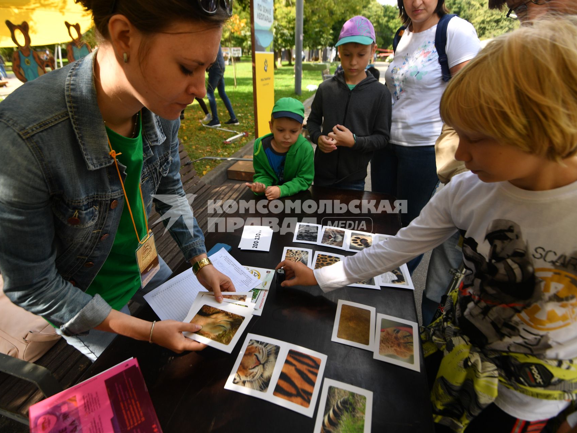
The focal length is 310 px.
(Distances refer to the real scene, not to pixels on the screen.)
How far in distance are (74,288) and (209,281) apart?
18.8 inches

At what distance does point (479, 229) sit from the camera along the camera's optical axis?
39.7 inches

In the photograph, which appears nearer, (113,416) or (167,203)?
(113,416)

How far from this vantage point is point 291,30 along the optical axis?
19035mm

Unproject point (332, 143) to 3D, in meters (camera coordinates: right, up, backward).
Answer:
(0.31, 0.51, -2.16)

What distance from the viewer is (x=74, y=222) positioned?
991 mm

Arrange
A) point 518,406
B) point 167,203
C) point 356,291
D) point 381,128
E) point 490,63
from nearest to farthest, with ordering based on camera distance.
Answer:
point 490,63 → point 518,406 → point 356,291 → point 167,203 → point 381,128

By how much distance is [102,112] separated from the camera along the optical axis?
3.35 ft

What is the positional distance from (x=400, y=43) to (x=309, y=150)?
1015 millimetres

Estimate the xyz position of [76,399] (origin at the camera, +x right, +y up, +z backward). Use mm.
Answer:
(-607, -524, -856)

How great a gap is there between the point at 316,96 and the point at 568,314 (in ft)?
6.60

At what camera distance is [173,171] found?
1.51 m

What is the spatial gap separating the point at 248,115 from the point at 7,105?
778 cm

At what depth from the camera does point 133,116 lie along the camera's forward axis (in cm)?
117

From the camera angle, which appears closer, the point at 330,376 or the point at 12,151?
the point at 12,151

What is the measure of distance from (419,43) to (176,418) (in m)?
2.41

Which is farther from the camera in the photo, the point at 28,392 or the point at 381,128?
the point at 381,128

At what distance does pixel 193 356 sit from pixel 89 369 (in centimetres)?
32

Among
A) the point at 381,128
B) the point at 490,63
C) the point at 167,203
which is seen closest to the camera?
the point at 490,63

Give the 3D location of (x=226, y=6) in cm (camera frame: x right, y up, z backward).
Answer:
(-18, 62, -90)

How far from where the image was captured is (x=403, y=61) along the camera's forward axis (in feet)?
7.17

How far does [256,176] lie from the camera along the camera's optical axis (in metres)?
2.30

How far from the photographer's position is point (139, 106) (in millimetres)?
1047
